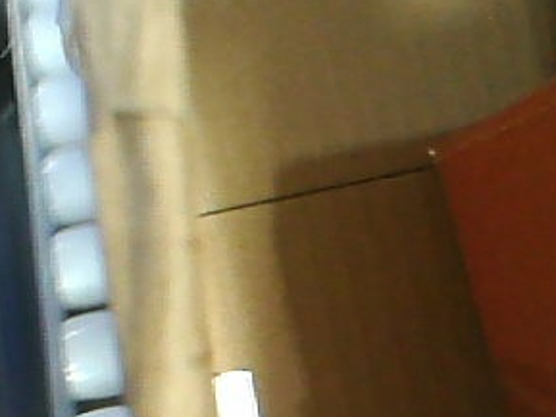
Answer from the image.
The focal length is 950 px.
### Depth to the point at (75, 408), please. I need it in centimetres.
30.4 cm

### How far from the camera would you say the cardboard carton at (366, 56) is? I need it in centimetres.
28.8 cm

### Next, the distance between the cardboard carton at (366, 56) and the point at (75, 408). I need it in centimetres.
14.5 cm

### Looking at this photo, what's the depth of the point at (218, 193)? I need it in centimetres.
28.6 cm

